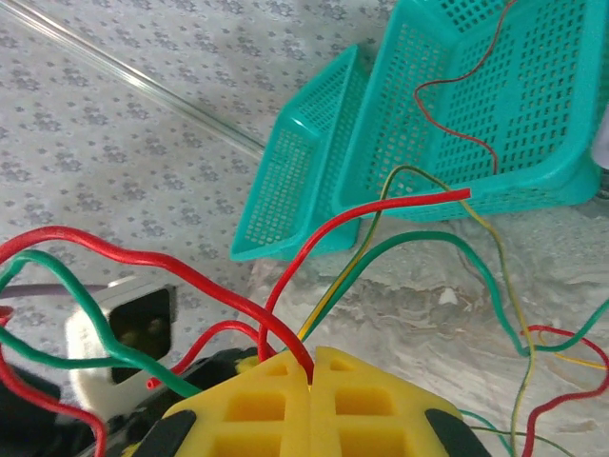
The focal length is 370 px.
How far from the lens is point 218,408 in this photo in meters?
0.065

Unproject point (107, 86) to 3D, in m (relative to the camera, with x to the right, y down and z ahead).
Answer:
(-0.427, -0.307, 0.791)

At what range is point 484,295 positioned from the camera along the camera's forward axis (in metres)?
0.343

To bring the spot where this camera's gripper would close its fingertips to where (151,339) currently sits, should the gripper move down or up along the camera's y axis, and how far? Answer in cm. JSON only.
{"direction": "down", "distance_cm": 2.4}

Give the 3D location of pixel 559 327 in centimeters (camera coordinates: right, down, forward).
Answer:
(19.4, 7.6, 28.1)

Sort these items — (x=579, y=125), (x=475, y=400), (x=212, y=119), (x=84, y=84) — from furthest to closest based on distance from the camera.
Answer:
(x=212, y=119) → (x=84, y=84) → (x=475, y=400) → (x=579, y=125)

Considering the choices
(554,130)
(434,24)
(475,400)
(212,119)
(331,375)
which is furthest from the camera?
(212,119)

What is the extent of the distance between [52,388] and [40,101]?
70.1 centimetres

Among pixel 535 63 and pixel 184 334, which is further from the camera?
pixel 184 334

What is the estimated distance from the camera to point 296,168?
76.1 cm

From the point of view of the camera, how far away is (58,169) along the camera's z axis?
714 millimetres

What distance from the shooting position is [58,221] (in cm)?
69.9

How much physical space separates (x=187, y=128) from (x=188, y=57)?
173 millimetres

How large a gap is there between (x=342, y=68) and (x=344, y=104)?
5.02 inches

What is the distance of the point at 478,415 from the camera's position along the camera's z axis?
30.4 centimetres

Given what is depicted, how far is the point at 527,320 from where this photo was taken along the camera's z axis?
303 millimetres

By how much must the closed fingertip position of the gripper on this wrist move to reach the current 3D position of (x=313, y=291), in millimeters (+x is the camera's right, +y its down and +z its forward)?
(11, 64, 497)

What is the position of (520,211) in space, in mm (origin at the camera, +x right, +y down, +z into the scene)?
(203, -16, 347)

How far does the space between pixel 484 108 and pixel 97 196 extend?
2.318ft

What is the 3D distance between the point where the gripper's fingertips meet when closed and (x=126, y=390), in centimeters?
14.4

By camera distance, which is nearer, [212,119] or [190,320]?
[190,320]

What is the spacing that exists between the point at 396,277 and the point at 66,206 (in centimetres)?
63.7

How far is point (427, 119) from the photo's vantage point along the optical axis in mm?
491

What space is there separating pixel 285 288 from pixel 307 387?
1.966 ft

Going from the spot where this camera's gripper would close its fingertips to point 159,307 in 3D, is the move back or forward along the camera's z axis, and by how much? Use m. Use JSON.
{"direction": "forward", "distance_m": 0.107}

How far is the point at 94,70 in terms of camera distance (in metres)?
0.782

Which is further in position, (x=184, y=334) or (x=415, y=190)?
(x=184, y=334)
